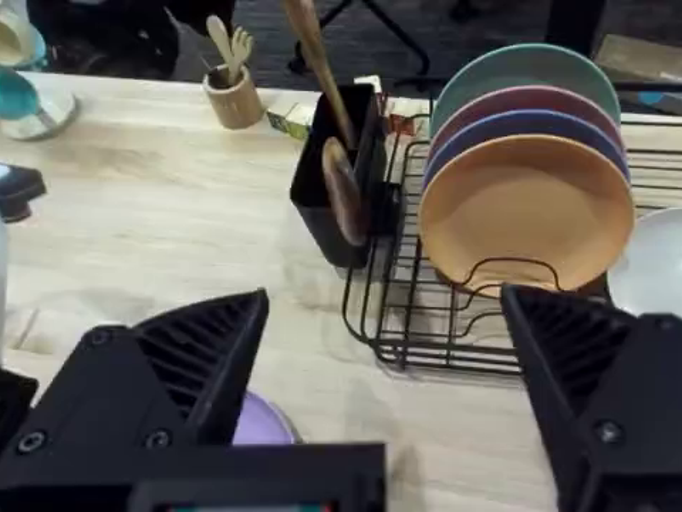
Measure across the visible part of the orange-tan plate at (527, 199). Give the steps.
Real size ≈ 17.3 cm
Edges: (421, 223), (633, 204)
Size in pixels = √((633 − 421)² + (223 − 204)²) = 213 px
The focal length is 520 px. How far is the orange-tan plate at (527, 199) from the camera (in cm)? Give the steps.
Depth = focal length × real size / size in pixels = 520 × 17.3 / 213 = 42.2 cm
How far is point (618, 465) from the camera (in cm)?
10.9
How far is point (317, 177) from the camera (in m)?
0.48
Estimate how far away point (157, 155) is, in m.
0.66
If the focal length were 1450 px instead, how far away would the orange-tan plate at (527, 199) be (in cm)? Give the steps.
Depth = focal length × real size / size in pixels = 1450 × 17.3 / 213 = 117.8 cm
